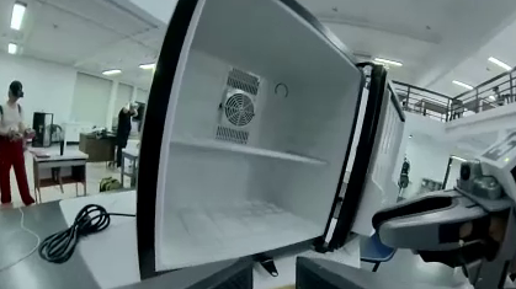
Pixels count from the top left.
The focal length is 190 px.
I'm curious how wide the round fan grille is. I need it in cm. Roughly is fine. Return JSON. -> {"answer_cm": 8}
Depth estimate for the round fan grille, please. I need it in cm. Roughly is fine. Return JSON. -> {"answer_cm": 44}
